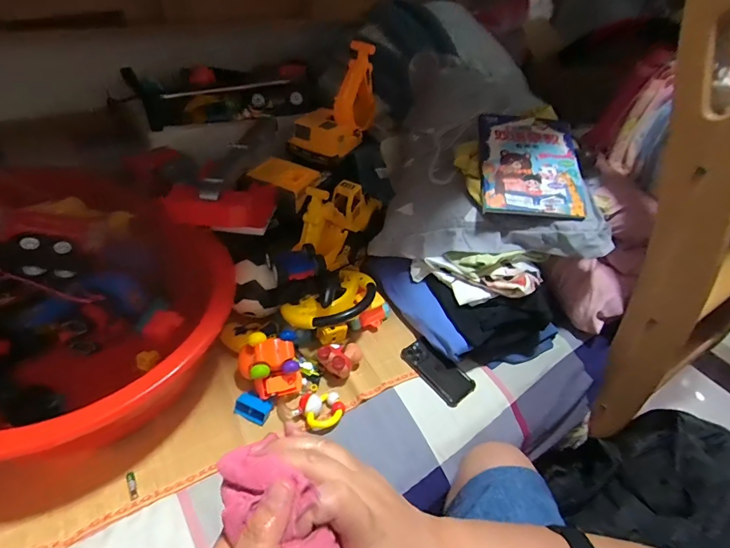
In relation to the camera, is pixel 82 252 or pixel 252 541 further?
pixel 82 252

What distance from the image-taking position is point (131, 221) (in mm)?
864

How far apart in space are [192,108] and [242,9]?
0.38 meters

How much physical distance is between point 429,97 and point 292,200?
0.56 meters

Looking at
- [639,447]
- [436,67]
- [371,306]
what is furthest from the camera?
[436,67]

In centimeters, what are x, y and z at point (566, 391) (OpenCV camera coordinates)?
(41.4, 24.3, 81.7)

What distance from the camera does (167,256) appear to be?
0.80 meters

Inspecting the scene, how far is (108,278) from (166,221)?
0.522ft

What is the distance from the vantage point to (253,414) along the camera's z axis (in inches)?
27.23

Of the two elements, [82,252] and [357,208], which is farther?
[357,208]

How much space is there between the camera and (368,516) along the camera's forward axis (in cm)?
25.4

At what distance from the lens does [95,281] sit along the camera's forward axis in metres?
0.77

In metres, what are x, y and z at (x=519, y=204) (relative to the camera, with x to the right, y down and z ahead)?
(0.294, -0.131, 0.753)

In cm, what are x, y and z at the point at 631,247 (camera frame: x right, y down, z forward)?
(54.5, -5.5, 81.2)

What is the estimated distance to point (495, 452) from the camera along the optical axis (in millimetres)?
683

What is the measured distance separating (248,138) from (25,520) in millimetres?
821

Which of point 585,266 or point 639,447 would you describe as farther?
point 639,447

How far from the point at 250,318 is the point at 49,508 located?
41.3 cm

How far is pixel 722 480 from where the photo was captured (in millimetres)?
841

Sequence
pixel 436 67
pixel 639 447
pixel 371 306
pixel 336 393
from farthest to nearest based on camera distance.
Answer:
pixel 436 67 > pixel 639 447 > pixel 371 306 > pixel 336 393

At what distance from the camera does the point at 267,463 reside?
0.26m

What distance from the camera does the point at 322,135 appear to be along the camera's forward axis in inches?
44.49

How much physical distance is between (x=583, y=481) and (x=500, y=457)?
0.50 metres
